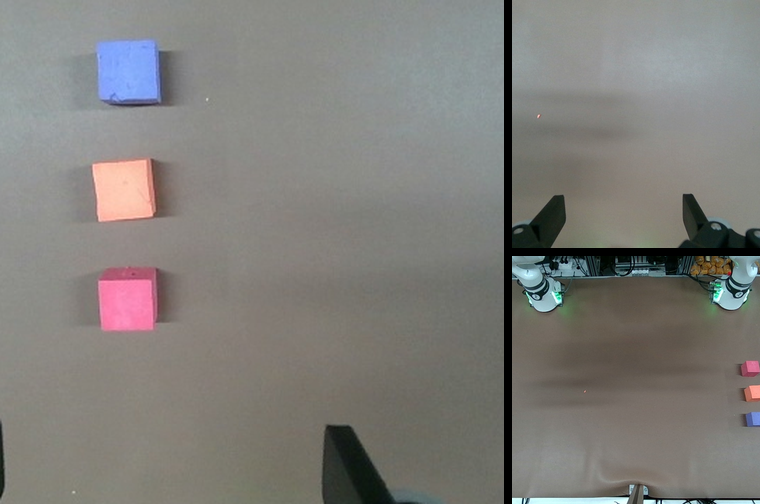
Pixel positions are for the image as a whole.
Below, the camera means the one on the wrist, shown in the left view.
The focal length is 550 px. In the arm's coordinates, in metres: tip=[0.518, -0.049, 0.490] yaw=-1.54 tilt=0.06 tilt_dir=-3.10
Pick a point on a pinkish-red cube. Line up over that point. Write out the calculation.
Pinkish-red cube: pixel (126, 301)
Where the gripper would land: (189, 242)
Offset right in the picture ≈ -0.071 m
Offset up in the picture ≈ -0.058 m
Picture right, in the arm's axes = (cos(yaw), sin(yaw)) = (cos(-1.54), sin(-1.54)) = (0.031, -1.000)
Picture up, in the arm's axes = (-sin(yaw), cos(yaw)) = (1.000, 0.031)
Move = offset right × picture right + offset up × picture up = -0.071 × (0.031, -1.000) + (-0.058) × (1.000, 0.031) = (-0.060, 0.069) m
New position = tip + move = (0.518, -0.049) + (-0.060, 0.069) = (0.458, 0.020) m
Length of the move = √((-0.060)² + 0.069²) = 0.091 m
Lined up before the move (within 0.02 m)? 0.091 ≥ 0.02, so no
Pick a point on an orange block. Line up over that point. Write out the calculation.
Orange block: pixel (122, 189)
Where the gripper would land: (189, 242)
Offset right in the picture ≈ -0.069 m
Offset up in the picture ≈ 0.065 m
Picture right, in the arm's axes = (cos(yaw), sin(yaw)) = (cos(-1.54), sin(-1.54)) = (0.031, -1.000)
Picture up, in the arm's axes = (-sin(yaw), cos(yaw)) = (1.000, 0.031)
Move = offset right × picture right + offset up × picture up = -0.069 × (0.031, -1.000) + 0.065 × (1.000, 0.031) = (0.063, 0.071) m
New position = tip + move = (0.518, -0.049) + (0.063, 0.071) = (0.581, 0.022) m
Length of the move = √(0.063² + 0.071²) = 0.095 m
Lined up before the move (within 0.02 m)? 0.095 ≥ 0.02, so no
